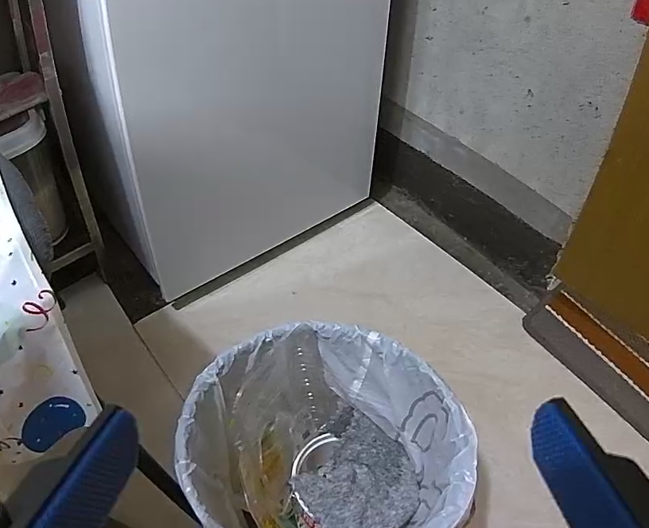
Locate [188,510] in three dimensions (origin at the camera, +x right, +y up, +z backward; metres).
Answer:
(-0.163, -0.290, -0.513)

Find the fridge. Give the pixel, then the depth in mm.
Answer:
[247,57], 668 mm

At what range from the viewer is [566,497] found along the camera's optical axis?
3.39 inches

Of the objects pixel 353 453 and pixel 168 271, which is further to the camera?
pixel 168 271

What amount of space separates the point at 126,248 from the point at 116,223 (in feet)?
0.301

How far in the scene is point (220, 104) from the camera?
688 millimetres

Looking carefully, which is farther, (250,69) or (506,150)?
(506,150)

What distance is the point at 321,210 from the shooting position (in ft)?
3.297

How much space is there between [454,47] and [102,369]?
867 millimetres

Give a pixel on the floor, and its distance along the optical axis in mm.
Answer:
[414,280], 956 mm

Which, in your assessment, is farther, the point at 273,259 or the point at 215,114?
the point at 273,259

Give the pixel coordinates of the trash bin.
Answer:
(414, 416)

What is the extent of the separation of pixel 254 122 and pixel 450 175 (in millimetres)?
453

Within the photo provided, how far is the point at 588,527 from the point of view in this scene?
0.075 m

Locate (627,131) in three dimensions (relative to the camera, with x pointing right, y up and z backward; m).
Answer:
(0.440, 0.195, -0.599)

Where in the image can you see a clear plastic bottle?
(311, 376)

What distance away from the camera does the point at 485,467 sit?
0.683 metres

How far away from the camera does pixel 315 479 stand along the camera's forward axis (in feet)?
1.622

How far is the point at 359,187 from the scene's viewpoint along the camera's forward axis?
1.045 metres

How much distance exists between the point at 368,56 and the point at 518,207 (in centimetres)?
40.6

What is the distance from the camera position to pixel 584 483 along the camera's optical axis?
0.080m
